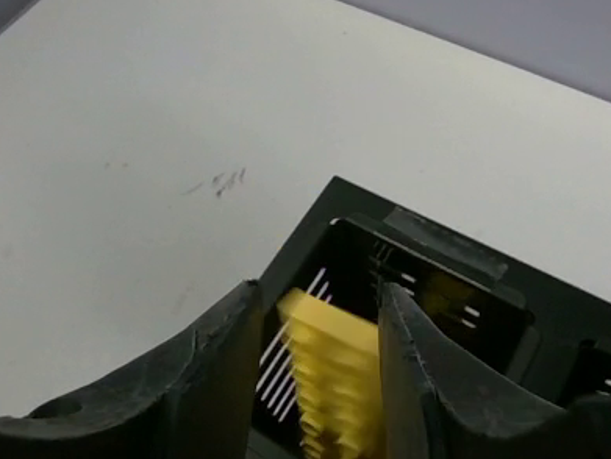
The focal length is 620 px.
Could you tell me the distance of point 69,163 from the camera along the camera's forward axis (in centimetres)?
42.0

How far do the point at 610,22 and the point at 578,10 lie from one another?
0.019 meters

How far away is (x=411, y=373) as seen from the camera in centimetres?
8.9

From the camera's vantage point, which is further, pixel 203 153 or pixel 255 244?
pixel 203 153

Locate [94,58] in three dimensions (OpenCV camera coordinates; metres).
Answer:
(-0.158, -0.129, 0.467)

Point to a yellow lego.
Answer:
(336, 391)

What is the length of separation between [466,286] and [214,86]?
287 mm

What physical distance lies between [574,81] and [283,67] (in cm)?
19.9

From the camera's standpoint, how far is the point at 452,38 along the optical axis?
428mm

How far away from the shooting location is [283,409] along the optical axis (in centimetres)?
25.7

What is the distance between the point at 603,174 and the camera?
0.361m

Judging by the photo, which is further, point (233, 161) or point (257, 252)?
point (233, 161)

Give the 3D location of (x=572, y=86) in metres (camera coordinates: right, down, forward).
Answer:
(0.178, -0.095, 0.397)

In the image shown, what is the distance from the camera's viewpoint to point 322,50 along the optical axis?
44.0 centimetres

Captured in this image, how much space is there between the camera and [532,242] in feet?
1.134

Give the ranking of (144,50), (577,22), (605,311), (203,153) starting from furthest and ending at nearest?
(144,50) > (203,153) > (577,22) > (605,311)

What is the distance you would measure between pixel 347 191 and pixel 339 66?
22.8 centimetres

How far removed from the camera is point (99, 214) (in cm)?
39.6
